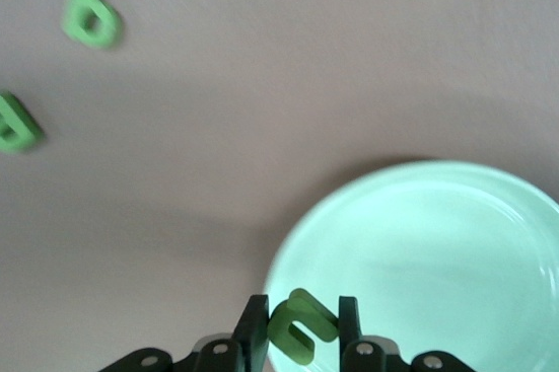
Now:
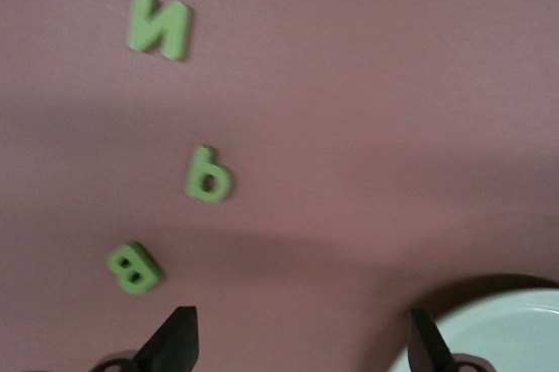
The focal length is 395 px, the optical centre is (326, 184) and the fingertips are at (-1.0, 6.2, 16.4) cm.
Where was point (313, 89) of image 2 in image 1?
out of view
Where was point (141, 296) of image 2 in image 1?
[16, 157]
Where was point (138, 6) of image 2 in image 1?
out of view
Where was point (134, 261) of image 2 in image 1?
[6, 113]
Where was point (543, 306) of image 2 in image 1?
[437, 178]
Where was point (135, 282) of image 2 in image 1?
[7, 138]
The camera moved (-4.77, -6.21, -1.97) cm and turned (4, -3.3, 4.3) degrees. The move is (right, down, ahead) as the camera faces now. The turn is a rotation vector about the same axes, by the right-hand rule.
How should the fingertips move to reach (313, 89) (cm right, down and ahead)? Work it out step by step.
Match in image 1: out of view, so can't triangulate
Depth ≈ 23.0 cm
Right of the camera = (x - centre x) · depth / focal length = (313 - 326) · 23.0 / 395 = -0.8 cm
Down from the camera = (y - centre y) · depth / focal length = (89 - 184) · 23.0 / 395 = -5.5 cm
Offset = (right, down, depth) - fingertips = (-0.8, -5.5, 23.0) - (-1.0, 6.2, 16.4) = (0.2, -11.7, 6.6) cm
Would the fingertips close on that exact spot? no
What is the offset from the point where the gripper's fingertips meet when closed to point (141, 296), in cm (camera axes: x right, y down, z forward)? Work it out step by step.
Match in image 1: (16, 157)
Lens distortion: small
Corrected for the turn = (16, 157) rotated by (-4, 3.3, -4.3) degrees = (51, 207)
Shift in x = 51 - 141 = -90 px
Pixels from centre = 51 - 326 = -275 px
Depth = (focal length · move right - pixels from centre · move ahead) / shift = (395 · (-4.77) - (-275) · (-1.97)) / (-90) = (-1884.15 - 541.75) / (-90) = -2425.9 / (-90) = 27.0 cm
Right of the camera = (x - centre x) · depth / focal length = (141 - 326) · 27.0 / 395 = -12.6 cm
Down from the camera = (y - centre y) · depth / focal length = (296 - 184) · 27.0 / 395 = 7.7 cm
Offset = (right, down, depth) - fingertips = (-12.6, 7.7, 27.0) - (-1.0, 6.2, 16.4) = (-11.6, 1.5, 10.6) cm
Would the fingertips close on that exact spot? no
